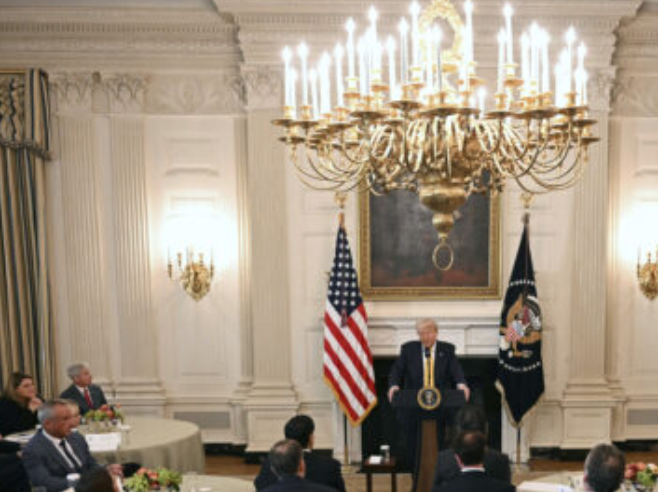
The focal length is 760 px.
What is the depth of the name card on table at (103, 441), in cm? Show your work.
Opposite edges: (87, 443), (121, 441)
True span ~ 27.5 cm
Span in pixels = sqrt((121 - 87)**2 + (443 - 441)**2) = 34 px
Depth = focal length * true span / span in pixels = 760 * 27.5 / 34 = 614.7 cm
